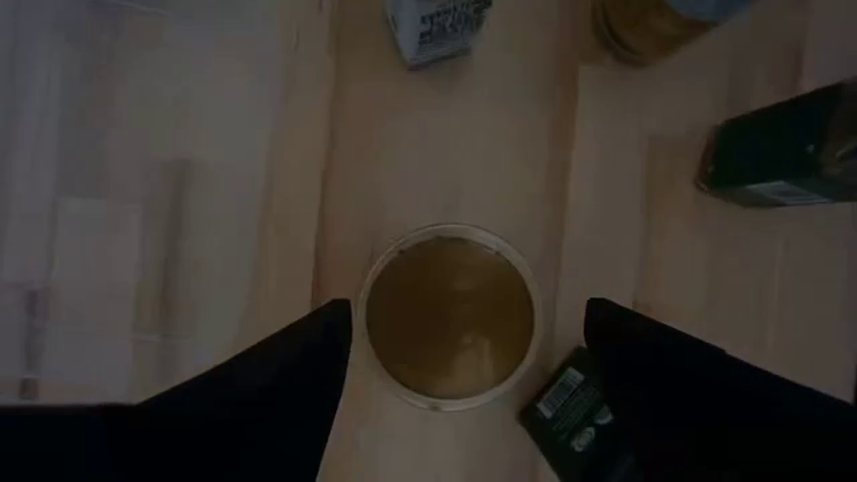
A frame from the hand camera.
Closer to the jaws, the tan lid near x=449, y=315 or is it the small dark tin near x=576, y=407?
=> the tan lid
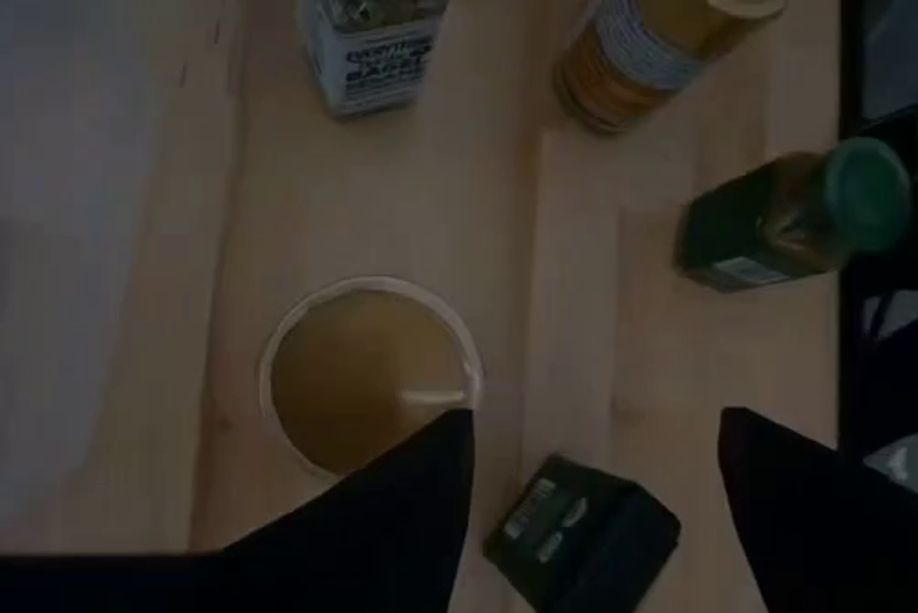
Closer to the jaws, the dark tin near x=578, y=548 or is it the tan-lidded jar near x=368, y=374?
=> the tan-lidded jar
